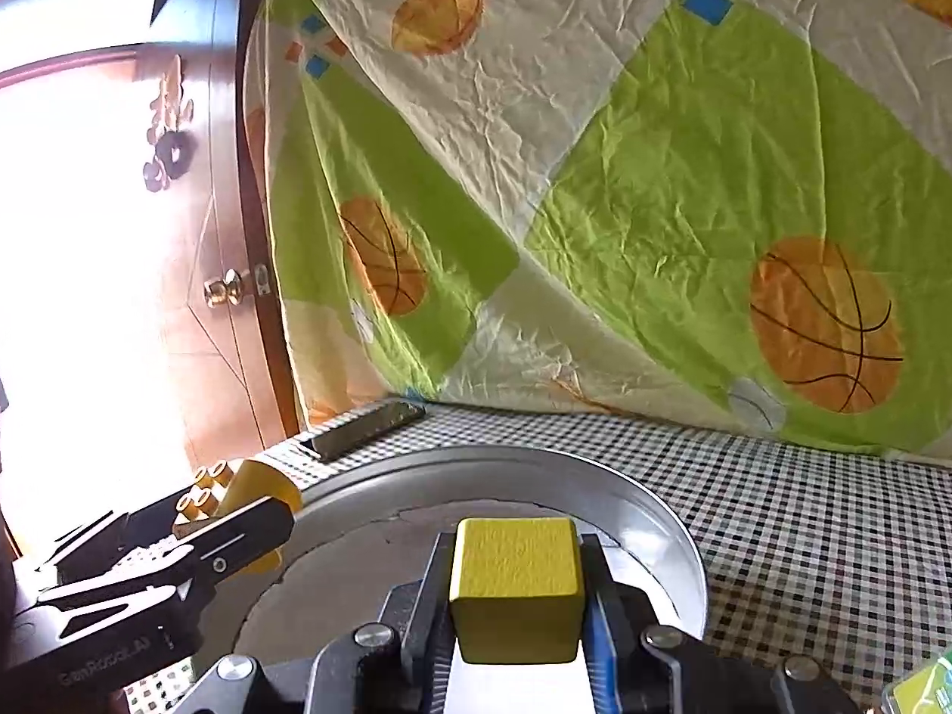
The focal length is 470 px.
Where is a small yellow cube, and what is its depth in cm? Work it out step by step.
Location: (516, 591)
Edges: (448, 591), (584, 590)
Apparent span = sqrt((584 - 448)**2 + (591 - 590)**2) = 136 px
Real span ~ 2.8 cm
Distance from the camera = focal length * real span / apparent span = 470 * 2.8 / 136 = 9.7 cm
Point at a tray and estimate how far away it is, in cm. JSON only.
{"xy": [661, 534], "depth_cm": 25.5}
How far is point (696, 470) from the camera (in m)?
0.400
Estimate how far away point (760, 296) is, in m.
0.360
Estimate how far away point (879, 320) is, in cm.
30.6
